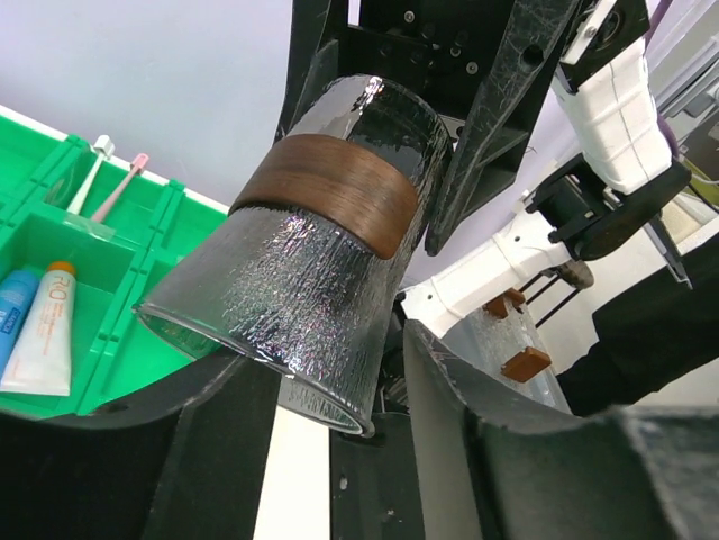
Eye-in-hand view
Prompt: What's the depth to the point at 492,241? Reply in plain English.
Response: The point at 492,241 is at a depth of 522 mm.

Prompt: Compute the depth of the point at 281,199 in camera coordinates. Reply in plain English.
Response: From the lens, the point at 281,199 is about 130 mm away.

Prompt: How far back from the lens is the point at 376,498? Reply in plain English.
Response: The depth of the point at 376,498 is 526 mm.

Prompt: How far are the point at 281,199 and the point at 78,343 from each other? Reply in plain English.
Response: A string stretched from the point at 281,199 to the point at 78,343 would measure 417 mm.

